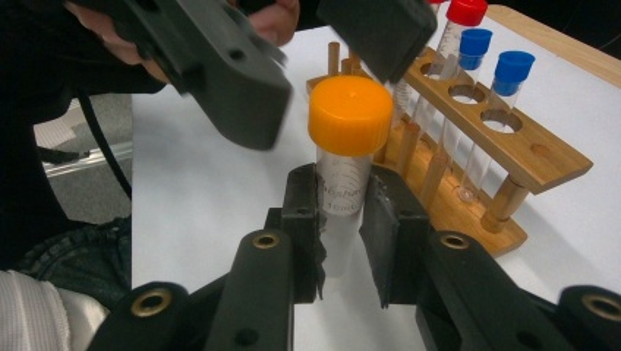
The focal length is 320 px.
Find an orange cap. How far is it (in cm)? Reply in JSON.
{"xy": [350, 113], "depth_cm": 6.1}
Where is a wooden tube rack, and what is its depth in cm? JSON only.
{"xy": [542, 163], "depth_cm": 16.1}
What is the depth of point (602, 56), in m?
0.423
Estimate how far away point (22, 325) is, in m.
0.208
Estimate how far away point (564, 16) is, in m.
1.188
